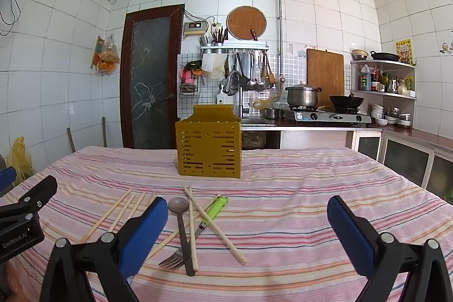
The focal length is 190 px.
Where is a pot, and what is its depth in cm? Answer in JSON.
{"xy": [300, 95], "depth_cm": 135.8}
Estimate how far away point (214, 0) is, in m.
1.484
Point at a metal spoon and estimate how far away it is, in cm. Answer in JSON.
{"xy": [178, 205], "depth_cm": 29.7}
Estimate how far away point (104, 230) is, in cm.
20.8
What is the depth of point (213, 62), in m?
1.481
